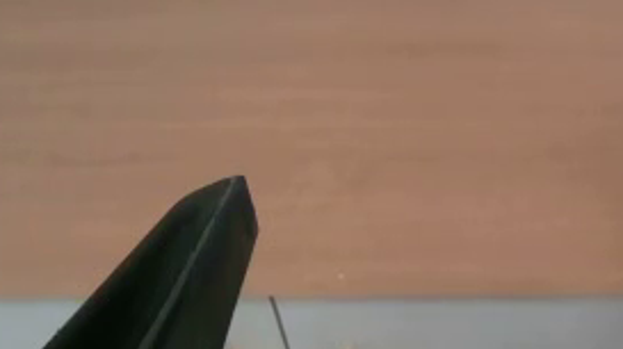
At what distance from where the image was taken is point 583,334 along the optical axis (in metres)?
0.455

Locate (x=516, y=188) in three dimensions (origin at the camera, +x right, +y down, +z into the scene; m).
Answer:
(0.137, 0.008, 0.480)

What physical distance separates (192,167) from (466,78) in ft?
0.731

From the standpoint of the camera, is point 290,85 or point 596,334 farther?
point 290,85

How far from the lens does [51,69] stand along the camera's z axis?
69.4 centimetres

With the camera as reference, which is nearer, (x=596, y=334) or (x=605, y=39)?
(x=596, y=334)

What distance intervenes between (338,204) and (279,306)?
7.7cm

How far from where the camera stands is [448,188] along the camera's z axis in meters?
0.491

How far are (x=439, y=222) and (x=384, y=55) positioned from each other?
0.713ft

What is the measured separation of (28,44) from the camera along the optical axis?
0.738 m

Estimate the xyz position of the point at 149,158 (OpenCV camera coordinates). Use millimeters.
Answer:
(-112, -10, 568)

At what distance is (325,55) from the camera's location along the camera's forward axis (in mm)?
651

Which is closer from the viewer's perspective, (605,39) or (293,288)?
(293,288)

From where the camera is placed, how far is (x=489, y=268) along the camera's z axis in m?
0.429

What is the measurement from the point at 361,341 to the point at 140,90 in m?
0.288

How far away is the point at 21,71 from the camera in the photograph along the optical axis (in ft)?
2.287

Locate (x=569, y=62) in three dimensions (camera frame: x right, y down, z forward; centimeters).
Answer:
(21.3, -9.5, 59.2)

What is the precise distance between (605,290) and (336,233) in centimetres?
17.1

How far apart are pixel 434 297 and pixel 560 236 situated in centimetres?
8.8

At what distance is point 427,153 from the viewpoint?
52.3 centimetres

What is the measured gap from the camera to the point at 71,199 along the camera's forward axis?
1.791 feet
